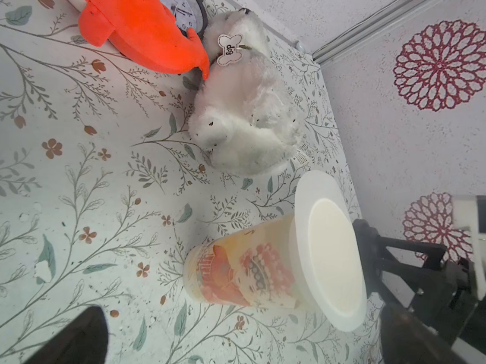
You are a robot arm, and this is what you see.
Operator: Find: distance between gripper tips and the plush dog @ 247,114.
1: 14 cm
2: 25 cm
3: 8 cm
4: 5 cm
Robot: 2
